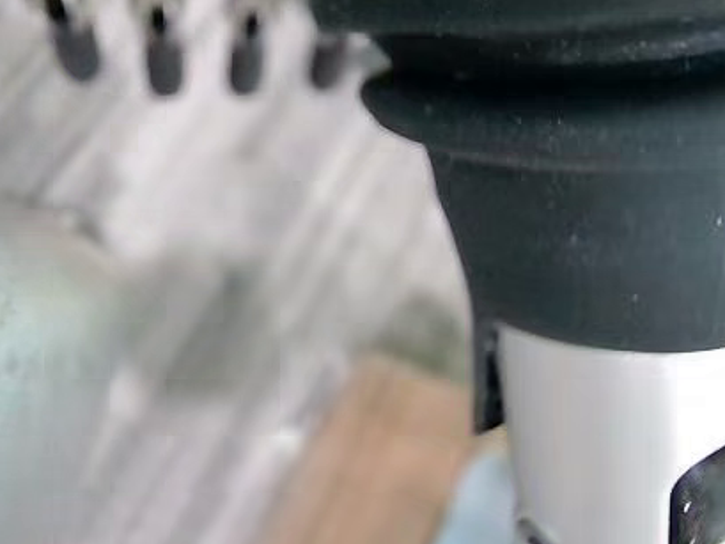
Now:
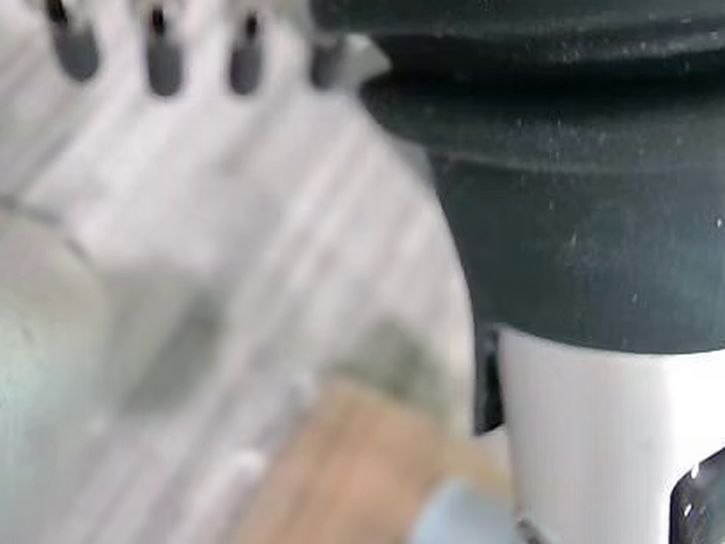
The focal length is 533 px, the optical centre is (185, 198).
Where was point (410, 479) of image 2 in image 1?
[448, 450]
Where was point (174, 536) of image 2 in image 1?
[217, 515]
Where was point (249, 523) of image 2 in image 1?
[290, 500]
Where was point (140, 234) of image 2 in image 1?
[163, 224]
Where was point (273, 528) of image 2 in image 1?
[314, 505]
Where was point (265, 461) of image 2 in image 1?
[302, 439]
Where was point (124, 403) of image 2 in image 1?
[159, 389]
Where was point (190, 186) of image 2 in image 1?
[209, 173]
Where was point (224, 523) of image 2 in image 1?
[265, 501]
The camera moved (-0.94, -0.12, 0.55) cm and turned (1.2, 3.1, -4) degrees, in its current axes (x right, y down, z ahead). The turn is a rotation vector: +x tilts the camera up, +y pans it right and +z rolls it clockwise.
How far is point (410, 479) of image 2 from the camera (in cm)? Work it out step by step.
Match in image 1: (448, 450)
Lens distortion: small
Without the rotation = (448, 450) rotated by (-1.2, -3.1, 4) degrees = (397, 474)
Disparity in x = 397 - 410 = -13 px
Pixels from centre = 397 - 185 = 212 px
Depth = (focal length × move right - pixels from centre × move ahead) / disparity = (533 × (-0.94) - 212 × 0.55) / (-13) = (-501.02 - 116.6) / (-13) = -617.62 / (-13) = 47.5 cm
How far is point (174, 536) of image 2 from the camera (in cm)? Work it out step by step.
Match in image 1: (217, 515)
Lens distortion: small
Without the rotation = (217, 515) rotated by (-1.2, -3.1, 4) degrees = (166, 531)
Disparity in x = 166 - 174 = -8 px, too small to triangulate
Depth by eye ≈ 54.7 cm
